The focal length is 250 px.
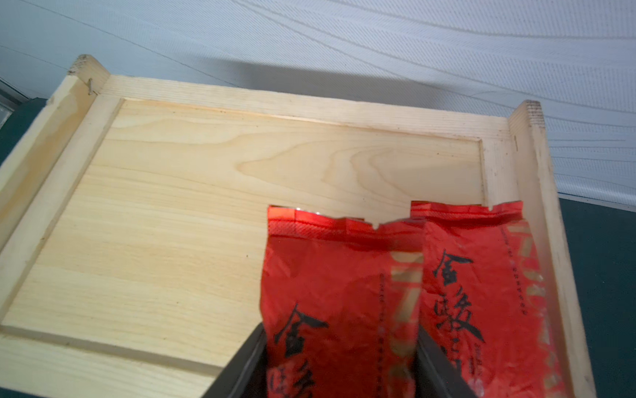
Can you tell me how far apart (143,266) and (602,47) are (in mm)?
385

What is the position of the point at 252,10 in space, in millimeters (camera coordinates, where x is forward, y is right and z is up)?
(248, -65, 175)

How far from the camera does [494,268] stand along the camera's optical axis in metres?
0.104

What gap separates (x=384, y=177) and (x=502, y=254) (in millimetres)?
74

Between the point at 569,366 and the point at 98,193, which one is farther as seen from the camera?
the point at 98,193

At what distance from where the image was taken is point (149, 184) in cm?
16.5

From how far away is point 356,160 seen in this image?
6.36 inches

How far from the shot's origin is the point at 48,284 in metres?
0.145

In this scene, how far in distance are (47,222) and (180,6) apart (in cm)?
22.7

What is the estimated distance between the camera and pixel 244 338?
0.129 metres

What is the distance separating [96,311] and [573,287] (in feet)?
0.782

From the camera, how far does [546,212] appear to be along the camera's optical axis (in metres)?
0.120

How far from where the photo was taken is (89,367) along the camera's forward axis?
0.128m

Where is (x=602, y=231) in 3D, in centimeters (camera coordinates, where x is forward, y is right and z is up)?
(33.6, 41.9, -4.5)

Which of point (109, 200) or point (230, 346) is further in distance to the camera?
point (109, 200)

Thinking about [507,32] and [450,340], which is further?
[507,32]

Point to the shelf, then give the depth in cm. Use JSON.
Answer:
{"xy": [202, 212], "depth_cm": 15.6}

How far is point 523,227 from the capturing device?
111mm
